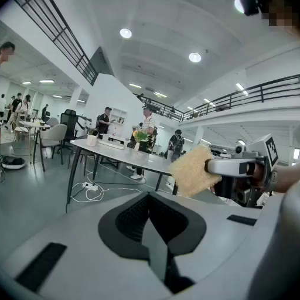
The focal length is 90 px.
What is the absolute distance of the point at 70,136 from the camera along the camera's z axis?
1.947 m

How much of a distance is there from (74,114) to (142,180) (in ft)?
8.591

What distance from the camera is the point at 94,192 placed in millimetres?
1060

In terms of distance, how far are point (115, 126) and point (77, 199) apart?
11.789ft

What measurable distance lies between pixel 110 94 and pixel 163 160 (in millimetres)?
4358

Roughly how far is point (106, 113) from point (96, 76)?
293.0 cm

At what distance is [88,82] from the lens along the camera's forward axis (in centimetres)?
298.4

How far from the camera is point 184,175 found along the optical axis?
0.144 m

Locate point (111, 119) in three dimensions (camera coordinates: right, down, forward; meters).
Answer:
(-1.789, -1.444, 3.803)

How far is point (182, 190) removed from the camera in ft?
0.467

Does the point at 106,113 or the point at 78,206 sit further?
the point at 106,113

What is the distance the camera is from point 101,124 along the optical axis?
2816mm

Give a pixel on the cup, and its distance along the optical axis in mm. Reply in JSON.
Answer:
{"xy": [92, 140], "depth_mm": 683}

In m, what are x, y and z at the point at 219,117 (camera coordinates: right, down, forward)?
(2.686, -1.257, 2.777)

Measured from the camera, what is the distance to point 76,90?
8.648 feet

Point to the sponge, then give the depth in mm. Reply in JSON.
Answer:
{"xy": [193, 170], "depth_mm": 141}

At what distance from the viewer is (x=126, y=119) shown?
393.2 cm

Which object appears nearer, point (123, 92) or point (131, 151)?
point (131, 151)

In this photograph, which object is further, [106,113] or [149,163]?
[106,113]
